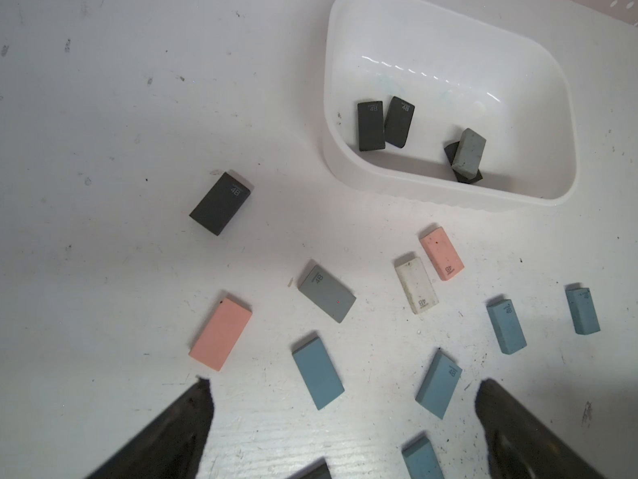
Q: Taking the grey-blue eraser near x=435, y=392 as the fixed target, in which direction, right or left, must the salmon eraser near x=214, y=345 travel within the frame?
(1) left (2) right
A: (2)
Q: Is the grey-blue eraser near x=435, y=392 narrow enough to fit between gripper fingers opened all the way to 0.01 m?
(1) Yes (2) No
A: (2)
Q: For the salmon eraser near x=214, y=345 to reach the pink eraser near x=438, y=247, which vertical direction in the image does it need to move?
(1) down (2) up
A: (2)
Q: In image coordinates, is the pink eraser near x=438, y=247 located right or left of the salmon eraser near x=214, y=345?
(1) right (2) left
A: (1)
